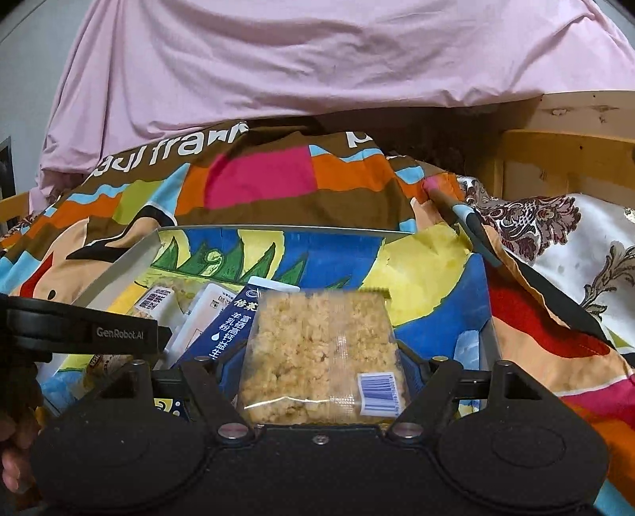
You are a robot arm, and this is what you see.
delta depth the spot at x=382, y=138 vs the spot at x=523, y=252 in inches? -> 12.4 inches
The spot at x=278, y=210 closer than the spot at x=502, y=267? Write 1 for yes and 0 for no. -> 0
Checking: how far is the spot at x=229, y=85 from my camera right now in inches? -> 17.9 inches
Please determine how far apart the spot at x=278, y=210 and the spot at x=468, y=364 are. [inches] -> 10.2 inches
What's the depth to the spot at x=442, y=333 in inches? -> 7.4 inches
